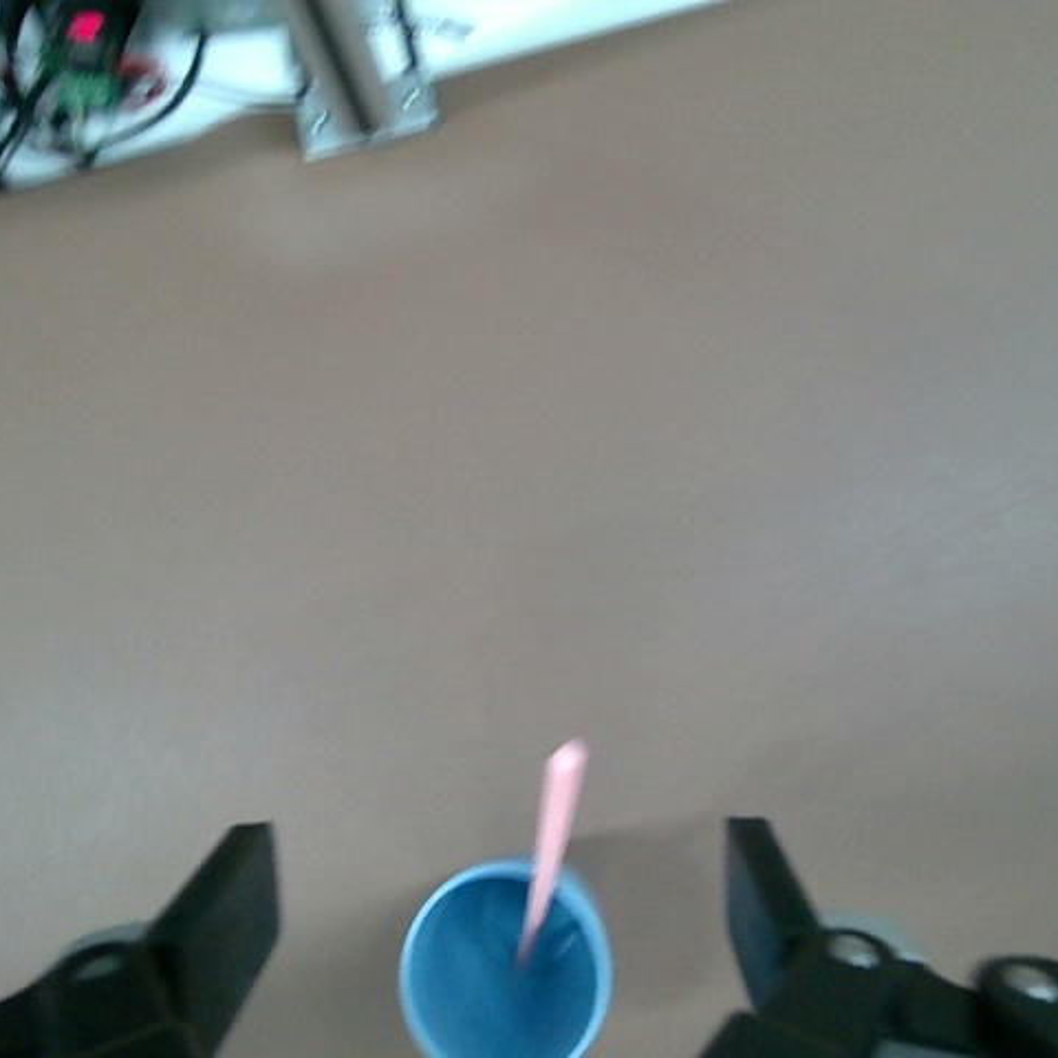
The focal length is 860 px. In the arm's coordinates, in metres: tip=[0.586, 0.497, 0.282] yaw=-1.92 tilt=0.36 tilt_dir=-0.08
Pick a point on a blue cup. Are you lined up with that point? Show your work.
Blue cup: pixel (472, 1003)
Going straight down, the gripper lands at: (589, 774)
Gap right in the picture ≈ -0.047 m
Gap up in the picture ≈ -0.090 m
Picture right, in the arm's axes = (cos(yaw), sin(yaw)) = (cos(-1.92), sin(-1.92)) = (-0.342, -0.940)
Picture up, in the arm's axes = (-sin(yaw), cos(yaw)) = (0.940, -0.342)
Move = gap right * picture right + gap up * picture up = -0.047 * (-0.342, -0.940) + (-0.090) * (0.940, -0.342) = (-0.069, 0.075) m
Goal = tip + move = (0.586, 0.497) + (-0.069, 0.075) = (0.517, 0.572) m
Distance to move = sqrt((-0.069)^2 + 0.075^2) = 0.102 m
Lined up (within 0.02 m)? 0.102 >= 0.02, so no
